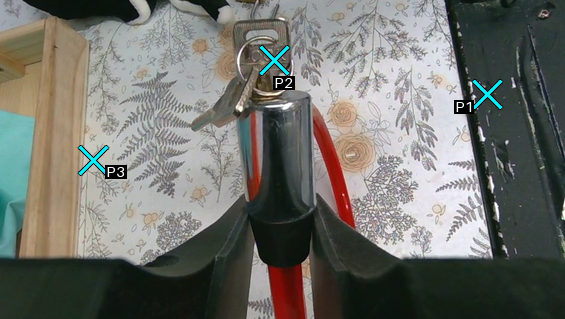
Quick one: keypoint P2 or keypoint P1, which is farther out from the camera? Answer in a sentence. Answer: In terms of distance to the camera, between keypoint P1 and keypoint P2 the larger belongs to keypoint P1.
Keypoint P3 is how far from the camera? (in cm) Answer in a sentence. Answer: The camera sees keypoint P3 at a depth of 38.6 cm.
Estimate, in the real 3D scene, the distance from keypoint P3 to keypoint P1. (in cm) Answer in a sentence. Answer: The 3D distance between keypoint P3 and keypoint P1 comes to 42.8 cm.
